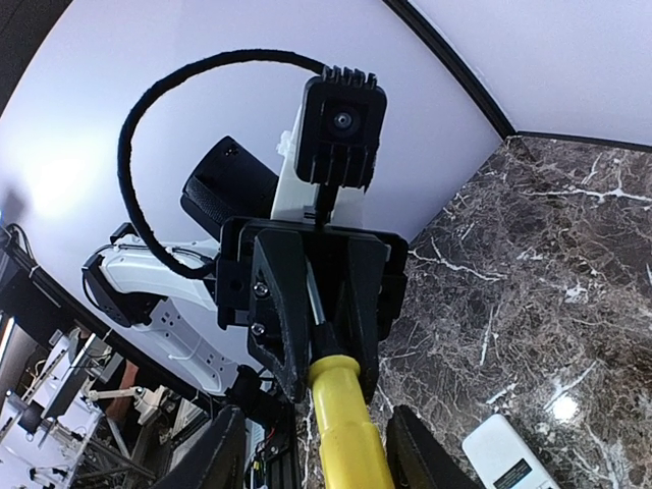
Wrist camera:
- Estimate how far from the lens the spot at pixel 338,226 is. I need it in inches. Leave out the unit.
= 7.5
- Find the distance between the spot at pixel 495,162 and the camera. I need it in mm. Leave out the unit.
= 641
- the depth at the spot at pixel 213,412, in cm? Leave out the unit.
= 81.9
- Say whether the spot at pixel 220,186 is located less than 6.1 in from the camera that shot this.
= No.
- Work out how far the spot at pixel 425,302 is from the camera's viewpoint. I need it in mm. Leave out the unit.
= 546
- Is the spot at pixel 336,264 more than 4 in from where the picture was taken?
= Yes.
